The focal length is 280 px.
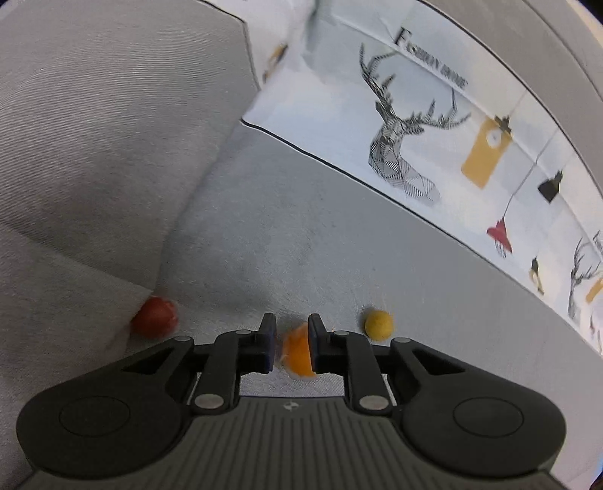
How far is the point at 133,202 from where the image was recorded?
0.474 ft

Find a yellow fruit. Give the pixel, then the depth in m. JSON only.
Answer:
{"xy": [379, 325], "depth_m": 0.237}

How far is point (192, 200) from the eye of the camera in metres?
0.244

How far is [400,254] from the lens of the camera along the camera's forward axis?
0.992 ft

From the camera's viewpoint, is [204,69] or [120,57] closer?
[120,57]

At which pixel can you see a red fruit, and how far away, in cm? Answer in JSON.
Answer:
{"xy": [155, 317], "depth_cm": 17.6}

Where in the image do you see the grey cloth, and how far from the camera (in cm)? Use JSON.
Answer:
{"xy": [302, 234], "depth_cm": 26.8}

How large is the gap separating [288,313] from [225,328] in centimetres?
5.5

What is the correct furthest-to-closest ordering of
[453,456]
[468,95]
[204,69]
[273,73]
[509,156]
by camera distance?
[509,156] → [468,95] → [273,73] → [204,69] → [453,456]

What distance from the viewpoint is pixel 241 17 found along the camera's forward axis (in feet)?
0.580

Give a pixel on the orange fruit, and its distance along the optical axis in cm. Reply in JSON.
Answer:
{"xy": [298, 354], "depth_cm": 19.2}

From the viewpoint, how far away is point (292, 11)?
245 mm

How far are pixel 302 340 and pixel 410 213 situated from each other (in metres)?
0.230

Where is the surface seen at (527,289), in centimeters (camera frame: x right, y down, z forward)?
(42.6, 7.0, 37.8)

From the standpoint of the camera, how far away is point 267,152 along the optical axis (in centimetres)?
29.5

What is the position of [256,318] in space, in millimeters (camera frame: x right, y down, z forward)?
(-32, 55, 222)

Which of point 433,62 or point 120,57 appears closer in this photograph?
point 120,57

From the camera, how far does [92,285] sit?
12.3 centimetres

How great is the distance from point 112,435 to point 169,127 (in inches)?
6.64

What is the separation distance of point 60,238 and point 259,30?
0.237 m

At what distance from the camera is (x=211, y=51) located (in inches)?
6.27
